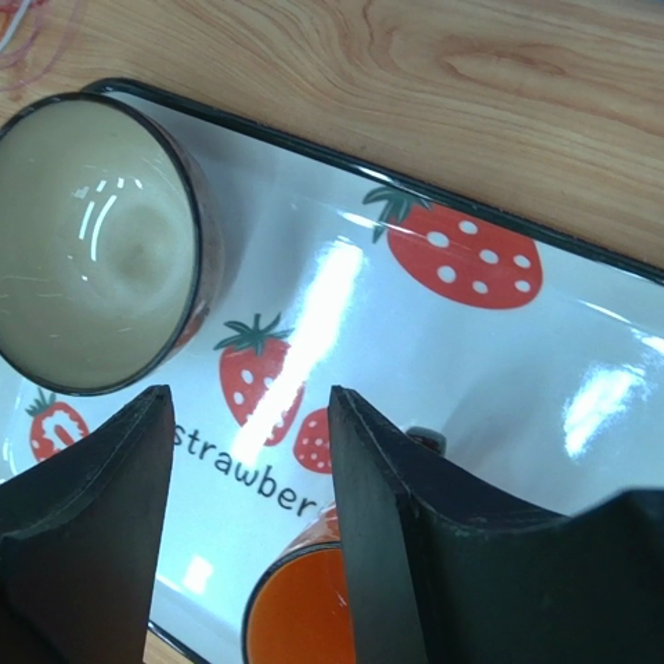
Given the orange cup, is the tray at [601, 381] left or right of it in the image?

right

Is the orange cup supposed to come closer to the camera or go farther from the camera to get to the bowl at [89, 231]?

farther

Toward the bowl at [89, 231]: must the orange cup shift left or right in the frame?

left

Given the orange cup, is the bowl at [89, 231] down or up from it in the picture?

up

